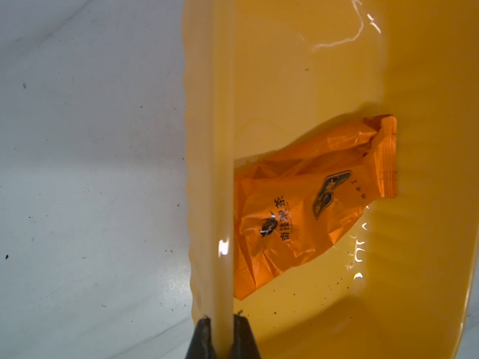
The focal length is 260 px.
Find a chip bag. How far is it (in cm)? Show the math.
Location: (306, 192)
Opposite edges: (282, 149), (335, 242)
Apparent span = √((335 - 282)² + (242 - 149)²) = 107 px
Actual span ≈ 7.4 cm
Depth = focal length × actual span / apparent span = 260 × 7.4 / 107 = 18.0 cm
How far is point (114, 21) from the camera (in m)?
0.186
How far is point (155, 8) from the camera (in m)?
0.188
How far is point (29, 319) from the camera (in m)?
0.204
